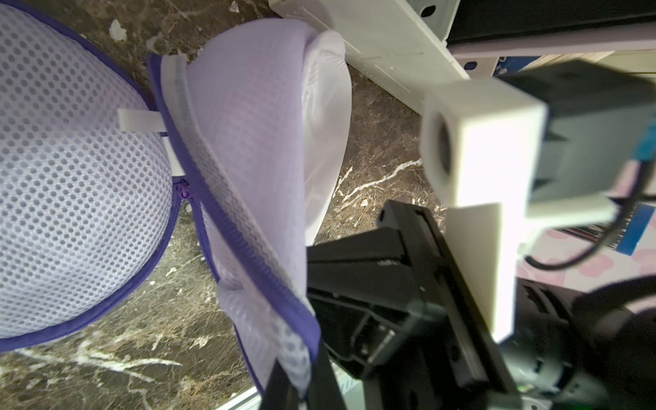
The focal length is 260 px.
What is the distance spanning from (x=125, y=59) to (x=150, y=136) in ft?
0.149

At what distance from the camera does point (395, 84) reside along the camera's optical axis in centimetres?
25.9

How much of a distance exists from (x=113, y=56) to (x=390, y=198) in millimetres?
302

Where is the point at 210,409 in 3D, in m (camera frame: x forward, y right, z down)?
(0.260, -0.121, 0.196)

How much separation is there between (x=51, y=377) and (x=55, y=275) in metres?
0.103

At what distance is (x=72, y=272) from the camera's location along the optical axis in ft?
0.394

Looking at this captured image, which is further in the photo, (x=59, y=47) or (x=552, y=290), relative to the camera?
(x=552, y=290)

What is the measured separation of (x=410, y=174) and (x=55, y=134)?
34.7cm

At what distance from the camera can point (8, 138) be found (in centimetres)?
9.2

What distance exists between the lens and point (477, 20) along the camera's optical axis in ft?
0.562

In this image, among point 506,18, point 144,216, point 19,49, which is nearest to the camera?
point 19,49

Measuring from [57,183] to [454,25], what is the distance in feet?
0.784

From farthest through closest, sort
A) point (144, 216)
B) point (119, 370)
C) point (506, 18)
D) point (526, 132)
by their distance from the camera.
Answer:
point (119, 370) → point (506, 18) → point (144, 216) → point (526, 132)

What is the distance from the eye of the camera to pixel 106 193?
121 millimetres

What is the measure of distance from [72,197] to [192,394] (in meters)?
0.215

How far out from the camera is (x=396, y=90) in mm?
274

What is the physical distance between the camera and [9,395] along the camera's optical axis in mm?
146

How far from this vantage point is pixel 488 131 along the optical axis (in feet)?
0.232

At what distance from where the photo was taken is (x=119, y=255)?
135 mm

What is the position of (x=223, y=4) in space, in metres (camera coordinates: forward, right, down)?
(0.161, -0.068, -0.121)

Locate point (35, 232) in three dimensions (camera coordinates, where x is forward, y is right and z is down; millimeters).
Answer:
(102, -129, 11)

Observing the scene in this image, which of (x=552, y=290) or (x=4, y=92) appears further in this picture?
(x=552, y=290)
